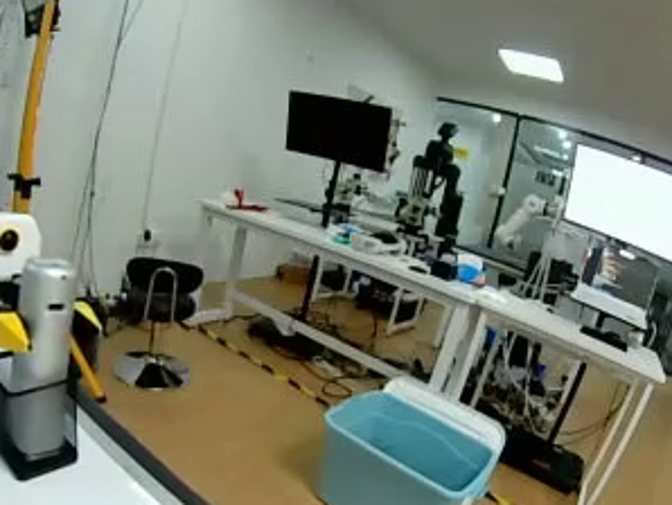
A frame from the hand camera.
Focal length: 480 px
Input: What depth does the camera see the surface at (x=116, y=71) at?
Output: Around 244.0 cm.
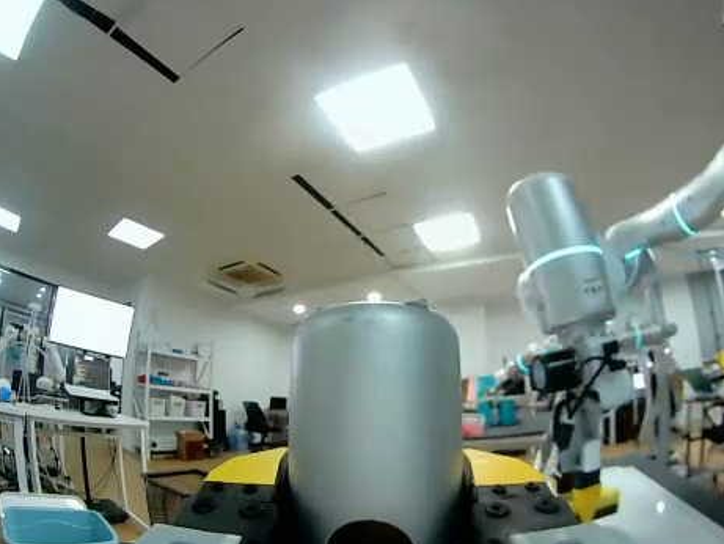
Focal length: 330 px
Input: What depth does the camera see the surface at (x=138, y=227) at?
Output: Around 304.0 cm.
